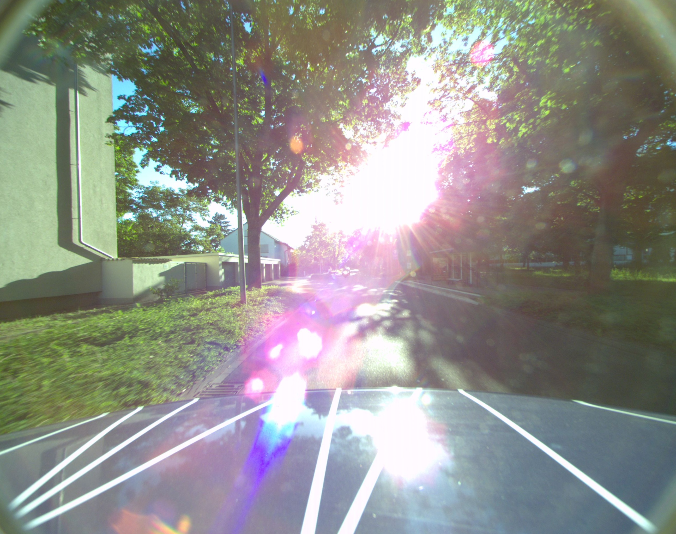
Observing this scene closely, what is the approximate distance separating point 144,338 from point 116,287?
347 inches

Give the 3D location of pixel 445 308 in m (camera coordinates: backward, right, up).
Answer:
(-9.96, 4.45, -1.61)

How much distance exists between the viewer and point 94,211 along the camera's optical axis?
9.86 m

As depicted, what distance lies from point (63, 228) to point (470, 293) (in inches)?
726

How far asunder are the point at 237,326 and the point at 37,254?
28.5 feet

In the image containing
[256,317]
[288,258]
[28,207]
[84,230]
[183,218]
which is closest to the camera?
[256,317]

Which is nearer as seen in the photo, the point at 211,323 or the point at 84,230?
the point at 211,323

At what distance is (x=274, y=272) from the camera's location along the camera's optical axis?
93.1 feet

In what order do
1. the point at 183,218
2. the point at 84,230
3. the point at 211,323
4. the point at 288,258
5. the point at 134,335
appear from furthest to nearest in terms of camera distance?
1. the point at 288,258
2. the point at 183,218
3. the point at 84,230
4. the point at 211,323
5. the point at 134,335

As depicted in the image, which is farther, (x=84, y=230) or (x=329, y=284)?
(x=329, y=284)

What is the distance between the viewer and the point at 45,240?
820 centimetres

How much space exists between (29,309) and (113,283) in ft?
7.92

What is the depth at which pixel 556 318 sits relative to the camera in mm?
6144

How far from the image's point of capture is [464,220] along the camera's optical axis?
24.4 metres

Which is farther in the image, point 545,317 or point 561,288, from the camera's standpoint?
point 561,288

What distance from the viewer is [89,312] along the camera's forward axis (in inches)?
357

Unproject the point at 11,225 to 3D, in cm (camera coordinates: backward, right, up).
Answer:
(-735, -1015, 135)

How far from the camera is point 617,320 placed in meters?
5.14

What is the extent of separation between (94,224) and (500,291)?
19984 mm

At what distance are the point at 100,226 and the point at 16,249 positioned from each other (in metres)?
2.89

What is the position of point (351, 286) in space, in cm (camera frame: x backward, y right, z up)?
(-2265, 117, -163)

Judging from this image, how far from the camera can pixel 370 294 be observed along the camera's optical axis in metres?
15.3

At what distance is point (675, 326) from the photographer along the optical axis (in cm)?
452
